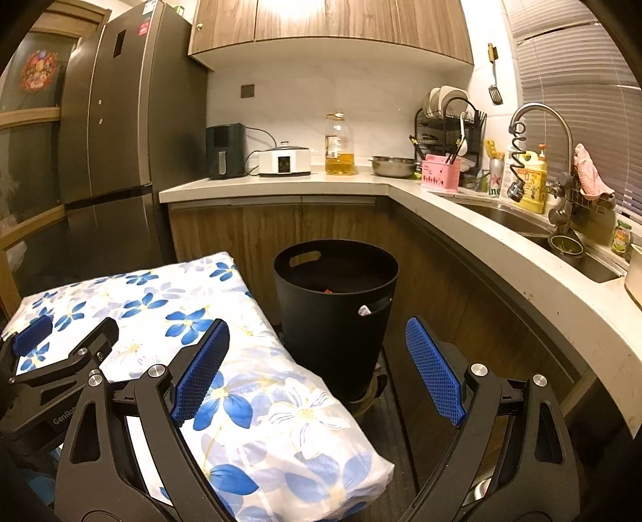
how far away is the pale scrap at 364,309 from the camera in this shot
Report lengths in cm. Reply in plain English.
The distance from the camera to the pale scrap at 364,309 is 35 cm.
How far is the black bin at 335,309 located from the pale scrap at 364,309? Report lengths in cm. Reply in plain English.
The pale scrap at 364,309 lies at a distance from the black bin at 335,309 of about 4 cm.
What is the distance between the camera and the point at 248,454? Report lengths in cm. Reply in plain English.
The distance between the lens and the point at 248,454 is 18 cm.
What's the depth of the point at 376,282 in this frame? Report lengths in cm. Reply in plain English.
The point at 376,282 appears at a camera distance of 50 cm.
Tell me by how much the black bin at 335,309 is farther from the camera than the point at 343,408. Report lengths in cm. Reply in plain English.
Relative to the camera, the black bin at 335,309 is deeper than the point at 343,408 by 9 cm.
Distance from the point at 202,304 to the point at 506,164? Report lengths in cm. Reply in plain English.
A straight line from the point at 506,164 to the point at 202,304 would be 112 cm long.
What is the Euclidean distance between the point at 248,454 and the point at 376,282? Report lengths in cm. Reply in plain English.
The distance from the point at 248,454 to the point at 376,282 is 40 cm.
